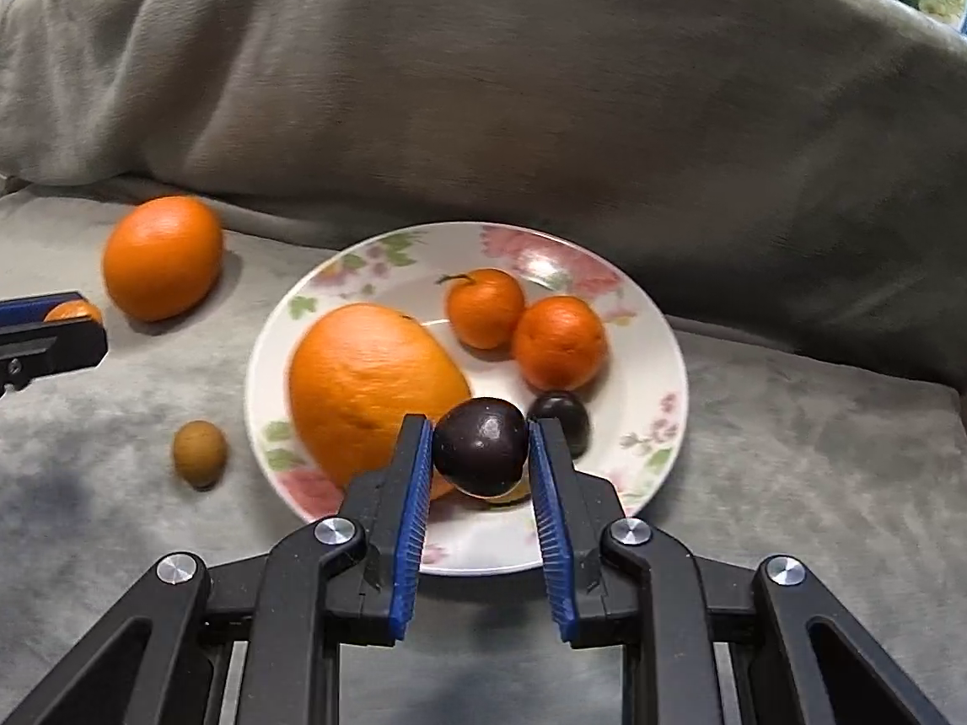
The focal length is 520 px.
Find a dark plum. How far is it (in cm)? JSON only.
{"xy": [481, 437], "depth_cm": 11.8}
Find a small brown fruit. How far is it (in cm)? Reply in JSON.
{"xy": [196, 448], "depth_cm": 18.0}
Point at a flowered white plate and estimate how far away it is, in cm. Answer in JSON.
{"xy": [636, 402], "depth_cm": 20.2}
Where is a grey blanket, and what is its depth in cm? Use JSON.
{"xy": [805, 163], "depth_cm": 19.0}
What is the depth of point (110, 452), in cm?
19.1
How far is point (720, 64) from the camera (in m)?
0.18
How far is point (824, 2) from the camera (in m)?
0.15
